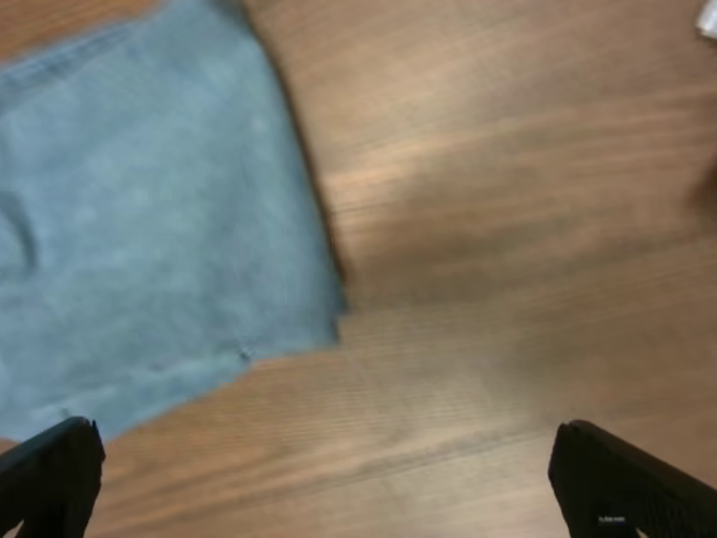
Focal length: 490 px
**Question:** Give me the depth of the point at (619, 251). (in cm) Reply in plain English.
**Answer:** The point at (619, 251) is at a depth of 26.0 cm.

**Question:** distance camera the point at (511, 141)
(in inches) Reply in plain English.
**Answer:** The z-distance from the camera to the point at (511, 141) is 10.1 in.

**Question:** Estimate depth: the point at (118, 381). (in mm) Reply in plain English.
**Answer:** From where the picture was taken, the point at (118, 381) is about 310 mm away.

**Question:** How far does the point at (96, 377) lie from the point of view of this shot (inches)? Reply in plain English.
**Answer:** The point at (96, 377) lies at roughly 12.3 in from the camera.

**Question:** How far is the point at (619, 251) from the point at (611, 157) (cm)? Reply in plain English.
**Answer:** As the crow flies, the point at (619, 251) to the point at (611, 157) is 4.8 cm.

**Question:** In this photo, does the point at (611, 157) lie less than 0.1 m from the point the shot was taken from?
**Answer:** no

